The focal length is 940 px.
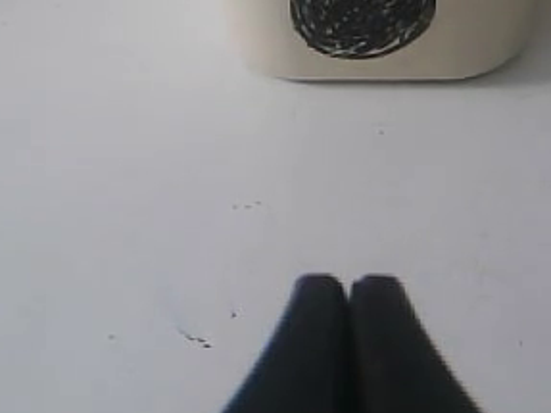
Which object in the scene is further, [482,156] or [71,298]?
[482,156]

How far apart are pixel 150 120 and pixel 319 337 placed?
36.8 centimetres

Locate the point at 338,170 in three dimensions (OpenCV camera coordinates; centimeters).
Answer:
(2.8, -1.6, 41.7)

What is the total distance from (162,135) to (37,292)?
0.104m

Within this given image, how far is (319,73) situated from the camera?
1.507 ft

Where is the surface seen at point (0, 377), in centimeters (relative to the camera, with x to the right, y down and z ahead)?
(-9.5, 5.8, 34.7)

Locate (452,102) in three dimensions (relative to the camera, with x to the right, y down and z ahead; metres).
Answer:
(0.085, -0.050, 0.449)

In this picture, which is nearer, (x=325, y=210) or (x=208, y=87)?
(x=325, y=210)

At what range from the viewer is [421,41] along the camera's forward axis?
0.437m

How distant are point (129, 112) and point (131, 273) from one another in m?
0.112

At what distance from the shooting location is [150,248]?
1.275ft

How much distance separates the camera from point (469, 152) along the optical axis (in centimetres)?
41.9

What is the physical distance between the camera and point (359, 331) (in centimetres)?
10.1

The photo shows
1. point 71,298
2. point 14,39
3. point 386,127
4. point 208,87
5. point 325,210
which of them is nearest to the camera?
point 71,298

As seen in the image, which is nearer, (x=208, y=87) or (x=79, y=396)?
(x=79, y=396)

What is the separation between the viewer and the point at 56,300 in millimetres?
371

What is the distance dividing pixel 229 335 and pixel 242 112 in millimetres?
140

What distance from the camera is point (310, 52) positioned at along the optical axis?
0.449 meters

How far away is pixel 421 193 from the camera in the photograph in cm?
40.0

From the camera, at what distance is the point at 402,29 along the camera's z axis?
43.3cm

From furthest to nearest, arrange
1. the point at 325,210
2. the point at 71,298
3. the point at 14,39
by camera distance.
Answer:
1. the point at 14,39
2. the point at 325,210
3. the point at 71,298

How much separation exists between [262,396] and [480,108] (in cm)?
37.2

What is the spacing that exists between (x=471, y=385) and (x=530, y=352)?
2.6 cm
